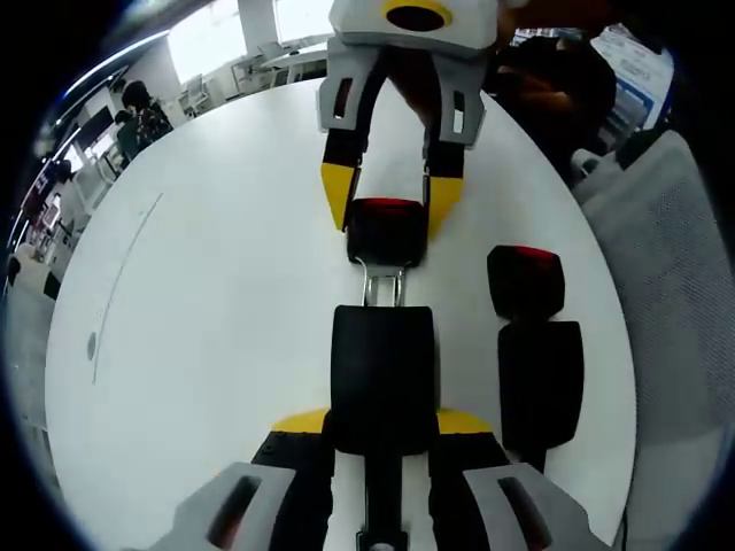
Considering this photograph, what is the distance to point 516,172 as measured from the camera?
21.4 cm

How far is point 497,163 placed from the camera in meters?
0.220

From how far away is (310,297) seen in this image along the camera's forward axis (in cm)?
15.5

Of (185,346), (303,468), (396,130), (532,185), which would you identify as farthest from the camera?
(396,130)

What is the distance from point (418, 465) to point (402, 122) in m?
0.353

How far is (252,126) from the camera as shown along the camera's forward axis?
29.1 cm

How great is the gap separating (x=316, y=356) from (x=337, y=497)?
0.288 feet

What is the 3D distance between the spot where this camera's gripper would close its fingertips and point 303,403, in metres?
0.049

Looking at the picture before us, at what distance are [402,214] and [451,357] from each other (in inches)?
3.66

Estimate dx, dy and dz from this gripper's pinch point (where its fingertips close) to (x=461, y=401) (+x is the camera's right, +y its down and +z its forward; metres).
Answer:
(0.043, 0.003, 0.009)

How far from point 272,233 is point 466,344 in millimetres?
166

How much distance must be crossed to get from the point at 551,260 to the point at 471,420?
0.370ft

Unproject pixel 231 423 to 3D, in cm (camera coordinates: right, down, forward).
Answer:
(-9.4, 8.2, 11.9)

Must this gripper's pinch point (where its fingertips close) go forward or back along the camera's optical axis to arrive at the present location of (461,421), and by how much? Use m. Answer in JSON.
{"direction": "back", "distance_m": 0.030}

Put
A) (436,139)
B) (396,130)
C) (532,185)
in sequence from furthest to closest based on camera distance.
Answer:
1. (396,130)
2. (532,185)
3. (436,139)

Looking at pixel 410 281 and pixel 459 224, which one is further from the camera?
pixel 459 224

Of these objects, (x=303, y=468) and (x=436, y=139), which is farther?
(x=436, y=139)

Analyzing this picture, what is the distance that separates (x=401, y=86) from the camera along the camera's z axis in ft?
0.403

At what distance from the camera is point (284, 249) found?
0.172 metres

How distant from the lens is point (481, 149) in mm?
232

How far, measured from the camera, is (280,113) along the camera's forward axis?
305mm

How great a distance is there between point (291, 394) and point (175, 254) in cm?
19.0

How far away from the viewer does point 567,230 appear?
0.180 metres

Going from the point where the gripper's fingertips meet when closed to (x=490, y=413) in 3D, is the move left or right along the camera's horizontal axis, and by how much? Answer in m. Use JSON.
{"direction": "right", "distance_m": 0.062}

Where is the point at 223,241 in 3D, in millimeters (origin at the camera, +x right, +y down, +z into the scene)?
(-138, -46, 180)

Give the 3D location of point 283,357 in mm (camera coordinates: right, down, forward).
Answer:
(-59, 39, 138)

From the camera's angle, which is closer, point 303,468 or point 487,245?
point 303,468
